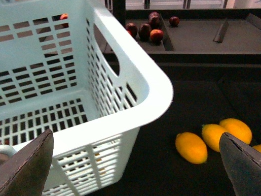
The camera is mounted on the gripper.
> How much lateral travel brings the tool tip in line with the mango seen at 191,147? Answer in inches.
Right 6.2 inches.
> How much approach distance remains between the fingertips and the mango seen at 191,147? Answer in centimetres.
26.7 centimetres.
